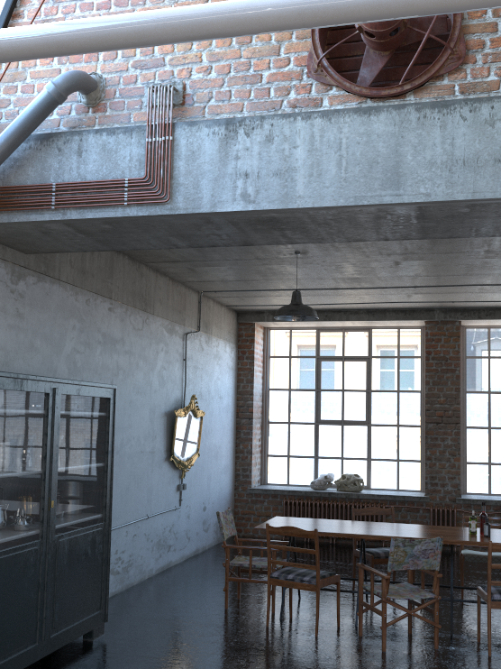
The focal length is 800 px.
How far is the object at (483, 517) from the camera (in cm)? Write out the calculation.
Endpoints: (483, 502), (485, 537)
True size ~ 35.5 cm
Apparent size = sqrt((485 - 483)**2 + (537 - 502)**2) = 35 px
Depth = focal length * true size / apparent size = 800 * 35.5 / 35 = 811.4 cm
